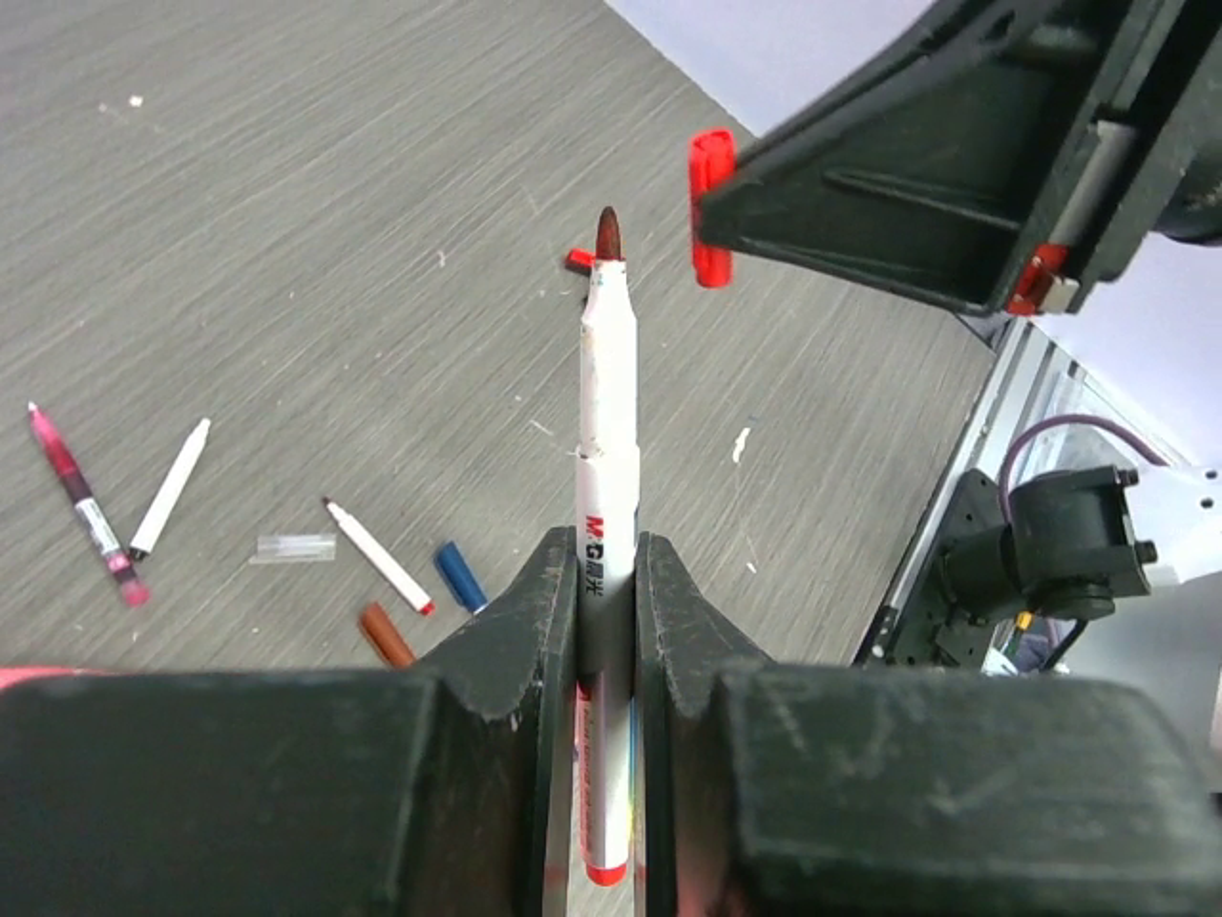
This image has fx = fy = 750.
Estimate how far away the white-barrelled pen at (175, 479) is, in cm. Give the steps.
Real size ≈ 8.4 cm
Edges: (134, 561), (207, 418)
Apparent size = sqrt((207 - 134)^2 + (561 - 418)^2) = 161 px
Distance from the camera = focal length * real size / apparent size = 750 * 8.4 / 161 = 39.1 cm
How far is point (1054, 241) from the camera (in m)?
0.184
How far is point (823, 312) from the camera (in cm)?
62.9
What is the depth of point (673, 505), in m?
0.508
